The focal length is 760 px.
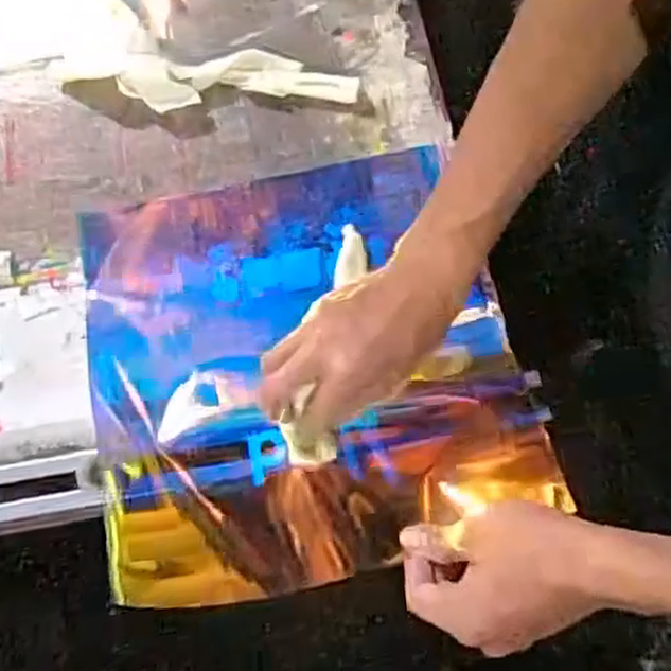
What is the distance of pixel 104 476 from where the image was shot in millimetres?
528

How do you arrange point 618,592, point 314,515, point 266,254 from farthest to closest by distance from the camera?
1. point 266,254
2. point 314,515
3. point 618,592

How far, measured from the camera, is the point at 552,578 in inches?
17.14

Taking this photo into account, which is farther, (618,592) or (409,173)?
(409,173)

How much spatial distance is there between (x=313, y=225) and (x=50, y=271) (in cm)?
21.0

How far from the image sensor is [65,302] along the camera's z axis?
0.592m

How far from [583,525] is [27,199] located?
0.463 m

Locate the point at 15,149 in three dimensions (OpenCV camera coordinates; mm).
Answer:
(-265, -155, 608)

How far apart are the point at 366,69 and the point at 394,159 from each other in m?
0.089

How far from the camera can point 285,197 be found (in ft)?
2.006

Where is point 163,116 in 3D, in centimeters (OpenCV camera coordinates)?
(-14.2, -18.3, 60.7)

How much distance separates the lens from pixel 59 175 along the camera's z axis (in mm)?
608

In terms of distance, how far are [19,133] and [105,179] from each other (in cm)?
8.5

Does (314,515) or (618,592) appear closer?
(618,592)

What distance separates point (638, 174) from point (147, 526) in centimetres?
42.2

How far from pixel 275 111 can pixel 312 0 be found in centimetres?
11.7

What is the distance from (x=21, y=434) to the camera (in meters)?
0.571

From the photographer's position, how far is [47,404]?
1.886 ft

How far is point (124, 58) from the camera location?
604 millimetres

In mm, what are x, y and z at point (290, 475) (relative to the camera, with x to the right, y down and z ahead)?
(-30, 89, 546)

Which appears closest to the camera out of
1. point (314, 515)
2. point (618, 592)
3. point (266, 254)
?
point (618, 592)

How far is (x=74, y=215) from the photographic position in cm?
60.2

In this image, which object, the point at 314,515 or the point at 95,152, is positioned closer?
the point at 314,515
